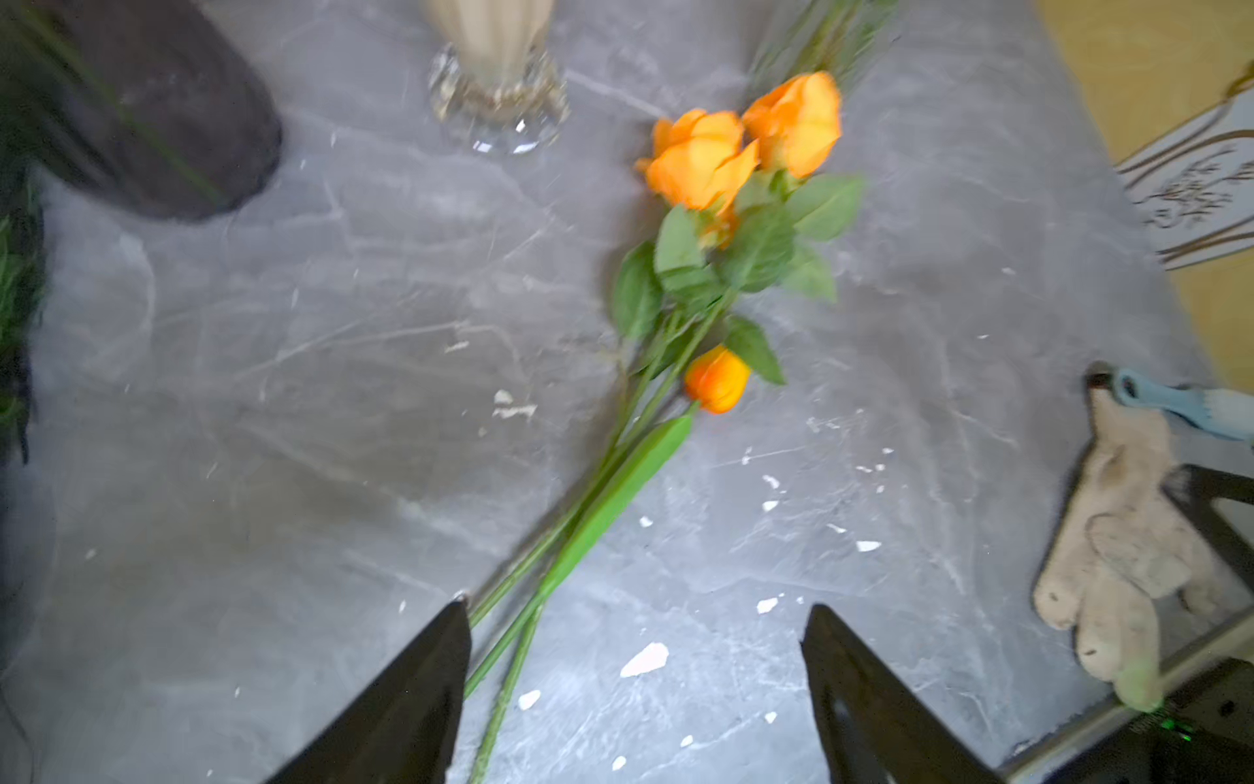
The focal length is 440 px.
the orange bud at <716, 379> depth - 25.7 cm
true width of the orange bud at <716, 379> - 3.4 cm
